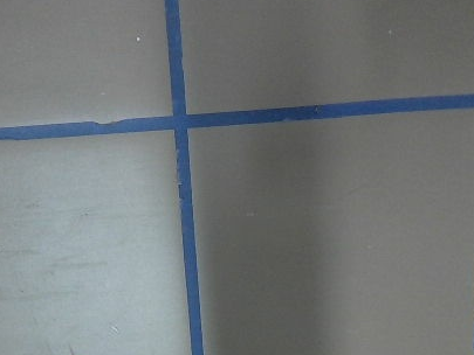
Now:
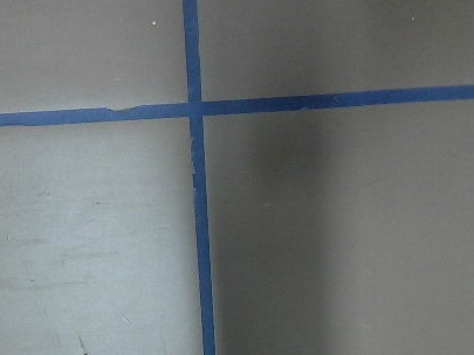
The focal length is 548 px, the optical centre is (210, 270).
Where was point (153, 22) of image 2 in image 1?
[138, 38]
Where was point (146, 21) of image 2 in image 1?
[131, 37]
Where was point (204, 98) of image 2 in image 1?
[188, 111]
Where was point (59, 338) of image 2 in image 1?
[49, 347]
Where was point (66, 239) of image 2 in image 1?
[55, 250]
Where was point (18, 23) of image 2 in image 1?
[6, 41]
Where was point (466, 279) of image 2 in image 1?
[449, 285]
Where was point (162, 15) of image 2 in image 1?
[146, 31]
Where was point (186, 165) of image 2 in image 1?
[172, 176]
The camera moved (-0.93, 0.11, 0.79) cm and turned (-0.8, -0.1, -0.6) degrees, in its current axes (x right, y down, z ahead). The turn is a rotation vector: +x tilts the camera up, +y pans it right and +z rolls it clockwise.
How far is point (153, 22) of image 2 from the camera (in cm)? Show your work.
Match in image 1: (138, 38)
Lens distortion: small
With the camera's turn undone = (138, 38) rotated by (0.8, 0.1, 0.6) degrees = (141, 28)
Disparity in x = 141 - 153 = -12 px
Pixels from centre = 141 - 210 = -69 px
Depth = (focal length · move right - pixels from centre · move ahead) / disparity = (548 · (-0.93) - (-69) · 0.79) / (-12) = (-509.64 - (-54.51)) / (-12) = -455.13 / (-12) = 37.9 cm
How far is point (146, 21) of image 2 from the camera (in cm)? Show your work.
Match in image 1: (131, 37)
Lens distortion: small
With the camera's turn undone = (131, 37) rotated by (0.8, 0.1, 0.6) degrees = (134, 27)
Disparity in x = 134 - 146 = -12 px
Pixels from centre = 134 - 210 = -76 px
Depth = (focal length · move right - pixels from centre · move ahead) / disparity = (548 · (-0.93) - (-76) · 0.79) / (-12) = (-509.64 - (-60.04)) / (-12) = -449.6 / (-12) = 37.5 cm
